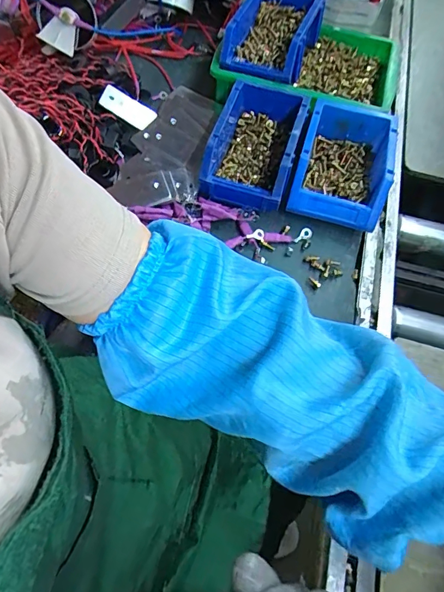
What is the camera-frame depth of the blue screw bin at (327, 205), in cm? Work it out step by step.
Edge pixels: (362, 109), (332, 223)
Actual size across the line of sight ≈ 14.9 cm
Apparent size = sqrt((362 - 332)^2 + (223 - 109)^2) = 118 px
Focal length ≈ 420 px
Distance = focal length * actual size / apparent size = 420 * 14.9 / 118 = 53.0 cm
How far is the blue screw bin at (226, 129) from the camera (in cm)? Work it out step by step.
Edge pixels: (268, 88), (233, 206)
Actual size across the line of sight ≈ 15.8 cm
Apparent size = sqrt((268 - 233)^2 + (206 - 88)^2) = 123 px
Distance = focal length * actual size / apparent size = 420 * 15.8 / 123 = 54.0 cm
